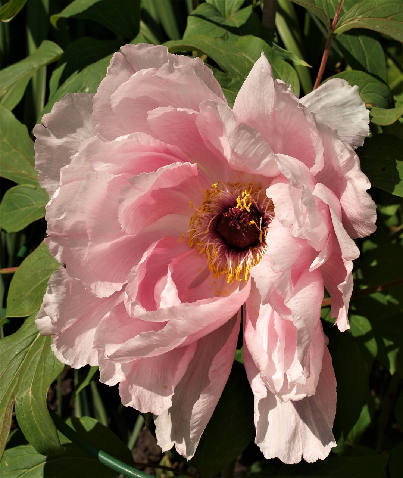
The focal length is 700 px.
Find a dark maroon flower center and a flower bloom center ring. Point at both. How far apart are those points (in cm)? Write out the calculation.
Dark maroon flower center: pixel (240, 227), depth: about 32.5 cm
Flower bloom center ring: pixel (232, 228), depth: about 32.8 cm
Difference in the image plane: about 0.4 cm
Depth difference = 32.8 - 32.5 = 0.3 cm
Total distance = sqrt(difference in the image plane^2 + depth difference^2) = sqrt(0.4^2 + 0.3^2) = 0.5 cm
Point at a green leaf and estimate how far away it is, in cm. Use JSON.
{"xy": [237, 61], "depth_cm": 30.6}
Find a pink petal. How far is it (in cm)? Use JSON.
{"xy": [198, 391], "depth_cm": 29.4}
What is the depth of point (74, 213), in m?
0.277
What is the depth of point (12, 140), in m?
0.373
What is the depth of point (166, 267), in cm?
31.4
